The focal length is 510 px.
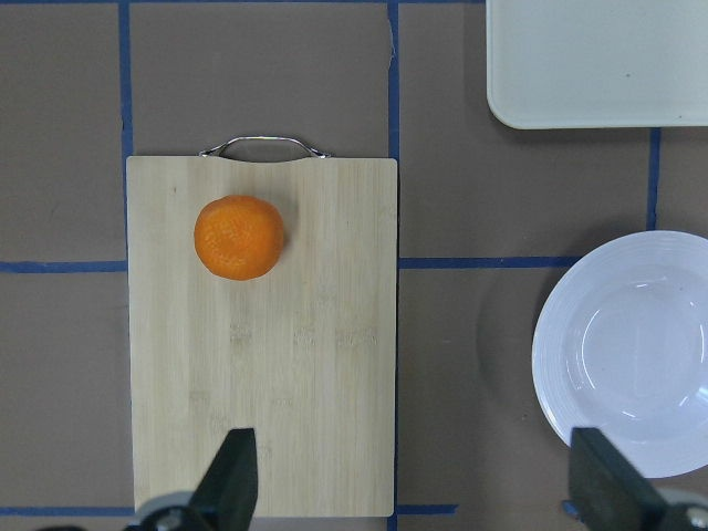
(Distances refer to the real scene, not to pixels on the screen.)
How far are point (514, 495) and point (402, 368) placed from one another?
0.550 ft

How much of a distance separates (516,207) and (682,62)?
0.199 meters

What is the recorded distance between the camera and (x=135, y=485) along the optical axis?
48.8cm

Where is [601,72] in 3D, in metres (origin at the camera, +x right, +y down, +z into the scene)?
(0.222, -0.178, 0.466)

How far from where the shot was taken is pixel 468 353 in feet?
1.603

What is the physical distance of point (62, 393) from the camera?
489 mm

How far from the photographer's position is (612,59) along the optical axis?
465mm

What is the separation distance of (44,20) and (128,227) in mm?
201

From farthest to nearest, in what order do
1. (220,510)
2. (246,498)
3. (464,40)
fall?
1. (464,40)
2. (246,498)
3. (220,510)

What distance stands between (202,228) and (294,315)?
0.120 metres

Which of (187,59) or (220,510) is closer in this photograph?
(220,510)

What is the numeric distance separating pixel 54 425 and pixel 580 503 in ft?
1.656

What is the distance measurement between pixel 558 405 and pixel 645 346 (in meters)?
0.105

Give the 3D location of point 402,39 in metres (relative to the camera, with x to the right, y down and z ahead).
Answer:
(0.041, -0.207, 0.465)

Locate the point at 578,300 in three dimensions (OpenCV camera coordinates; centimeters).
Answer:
(19.7, 2.9, 45.7)

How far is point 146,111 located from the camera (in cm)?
46.8

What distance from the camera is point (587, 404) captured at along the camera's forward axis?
1.555 ft

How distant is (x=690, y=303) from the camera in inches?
18.65

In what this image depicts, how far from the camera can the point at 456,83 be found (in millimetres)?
468

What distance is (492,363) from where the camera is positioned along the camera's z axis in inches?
19.28

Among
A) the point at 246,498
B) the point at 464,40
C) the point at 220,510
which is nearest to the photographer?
the point at 220,510

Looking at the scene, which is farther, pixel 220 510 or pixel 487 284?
pixel 487 284
